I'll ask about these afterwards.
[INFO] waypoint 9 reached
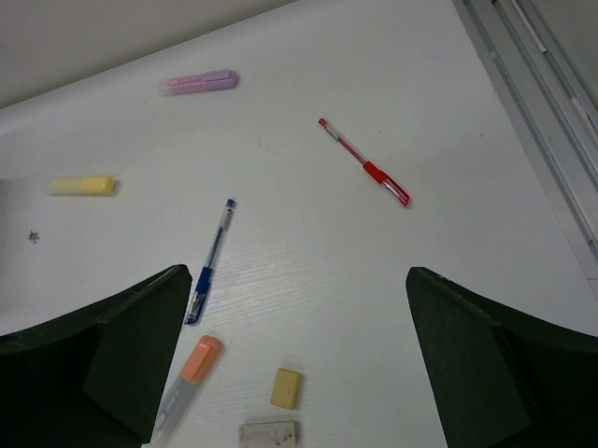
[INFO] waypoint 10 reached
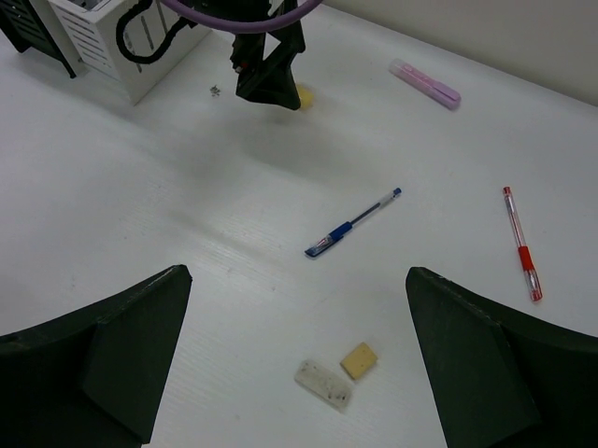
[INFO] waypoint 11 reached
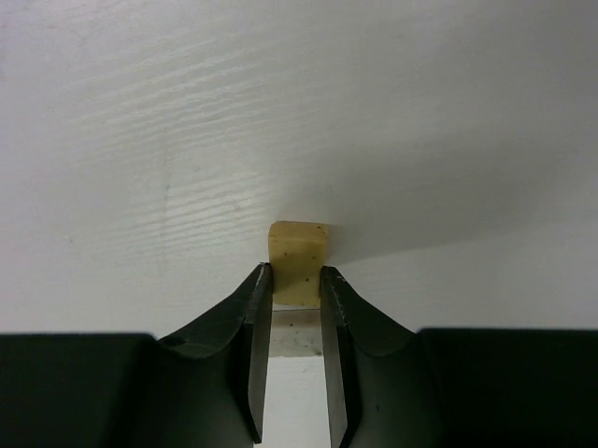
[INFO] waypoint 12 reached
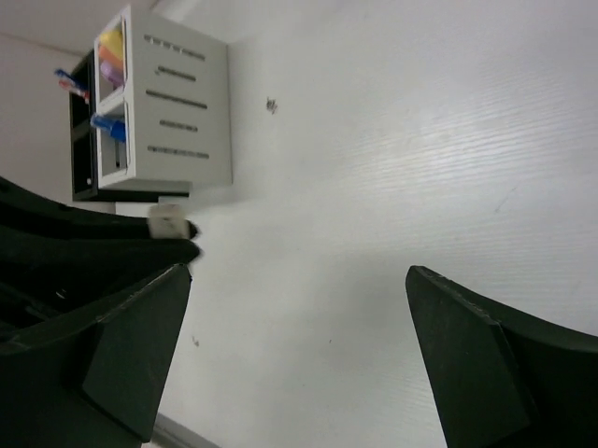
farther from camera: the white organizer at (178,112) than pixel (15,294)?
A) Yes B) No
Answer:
A) Yes
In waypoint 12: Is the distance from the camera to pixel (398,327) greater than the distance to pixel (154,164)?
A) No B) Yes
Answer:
A) No
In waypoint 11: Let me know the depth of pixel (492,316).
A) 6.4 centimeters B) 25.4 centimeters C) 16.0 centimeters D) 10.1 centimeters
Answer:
C) 16.0 centimeters
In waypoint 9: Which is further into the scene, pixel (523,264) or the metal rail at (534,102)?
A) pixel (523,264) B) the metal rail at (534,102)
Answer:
B) the metal rail at (534,102)
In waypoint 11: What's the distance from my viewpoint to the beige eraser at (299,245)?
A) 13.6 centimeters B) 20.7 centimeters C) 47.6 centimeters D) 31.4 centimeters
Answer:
A) 13.6 centimeters
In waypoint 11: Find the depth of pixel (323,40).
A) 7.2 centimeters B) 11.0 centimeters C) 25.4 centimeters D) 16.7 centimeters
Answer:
B) 11.0 centimeters
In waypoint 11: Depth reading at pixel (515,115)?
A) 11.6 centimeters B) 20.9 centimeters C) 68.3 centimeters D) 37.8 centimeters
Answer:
A) 11.6 centimeters
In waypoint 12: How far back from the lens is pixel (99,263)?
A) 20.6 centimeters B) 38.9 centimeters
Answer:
A) 20.6 centimeters
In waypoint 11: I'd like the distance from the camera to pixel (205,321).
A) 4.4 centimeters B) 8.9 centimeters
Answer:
B) 8.9 centimeters
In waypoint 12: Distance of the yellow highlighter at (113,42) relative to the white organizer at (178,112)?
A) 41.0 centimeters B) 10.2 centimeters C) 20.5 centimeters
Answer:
B) 10.2 centimeters
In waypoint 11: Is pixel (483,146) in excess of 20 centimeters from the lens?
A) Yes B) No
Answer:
B) No
